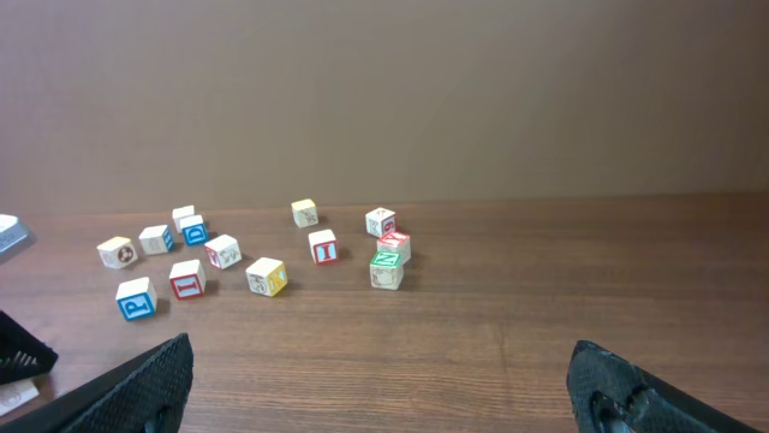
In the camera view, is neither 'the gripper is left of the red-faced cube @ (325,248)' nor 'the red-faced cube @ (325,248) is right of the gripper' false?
no
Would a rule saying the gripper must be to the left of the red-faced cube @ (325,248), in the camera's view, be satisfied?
no
